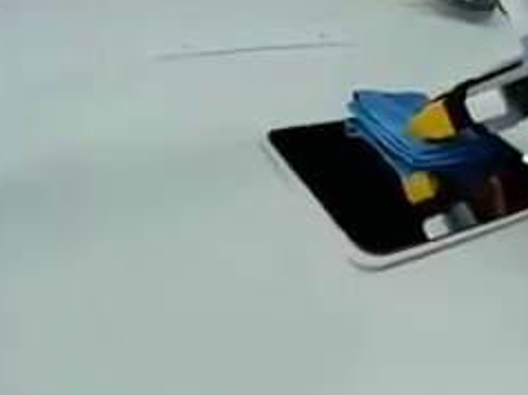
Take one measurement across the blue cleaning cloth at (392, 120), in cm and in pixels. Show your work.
Physical size ~ 12.1 cm
Edges: (353, 95), (464, 168)
Size in the image = sqrt((464 - 353)**2 + (168 - 95)**2) = 133 px
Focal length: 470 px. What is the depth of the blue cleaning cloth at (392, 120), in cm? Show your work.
Distance from the camera = focal length * physical size / size in the image = 470 * 12.1 / 133 = 42.8 cm
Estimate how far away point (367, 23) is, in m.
0.73
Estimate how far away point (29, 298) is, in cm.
24.0
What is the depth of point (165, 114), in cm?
41.7
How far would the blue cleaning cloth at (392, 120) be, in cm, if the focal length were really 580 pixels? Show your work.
Distance from the camera = focal length * physical size / size in the image = 580 * 12.1 / 133 = 52.8 cm
